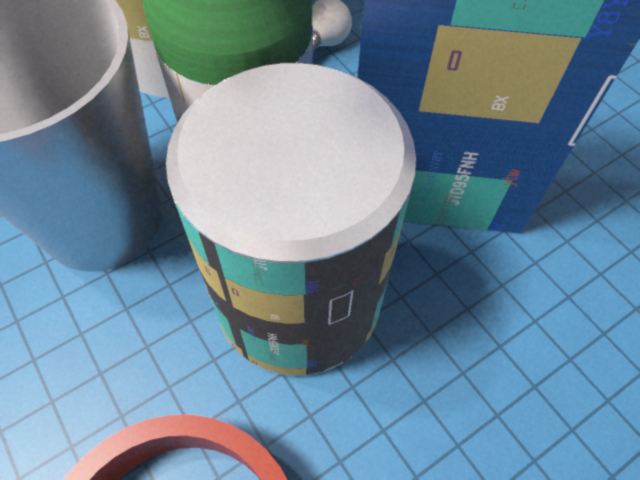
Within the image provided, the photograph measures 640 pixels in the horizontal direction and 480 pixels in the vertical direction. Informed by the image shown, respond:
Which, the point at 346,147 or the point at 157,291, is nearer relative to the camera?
the point at 346,147

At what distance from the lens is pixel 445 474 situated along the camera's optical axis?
225 millimetres

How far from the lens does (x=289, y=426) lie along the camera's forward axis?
23.4cm

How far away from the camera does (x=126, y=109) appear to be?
0.202m

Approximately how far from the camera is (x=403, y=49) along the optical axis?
0.632 ft

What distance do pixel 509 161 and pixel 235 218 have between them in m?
0.132

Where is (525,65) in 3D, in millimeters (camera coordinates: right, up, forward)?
(69, 59, 192)

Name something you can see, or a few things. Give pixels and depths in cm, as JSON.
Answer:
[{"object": "can", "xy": [293, 209], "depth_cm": 15.6}]

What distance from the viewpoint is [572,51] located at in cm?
18.5

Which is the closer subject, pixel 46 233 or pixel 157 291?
pixel 46 233

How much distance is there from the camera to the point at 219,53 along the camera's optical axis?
0.639 ft

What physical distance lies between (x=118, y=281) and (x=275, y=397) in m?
0.092

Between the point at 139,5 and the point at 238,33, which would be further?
the point at 139,5

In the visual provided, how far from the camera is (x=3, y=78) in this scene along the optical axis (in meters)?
0.236

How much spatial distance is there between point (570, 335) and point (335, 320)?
0.403ft

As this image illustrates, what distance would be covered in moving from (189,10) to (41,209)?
0.090 m

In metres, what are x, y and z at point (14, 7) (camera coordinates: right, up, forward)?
(-0.117, 0.089, 0.219)

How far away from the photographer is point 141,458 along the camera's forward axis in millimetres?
222
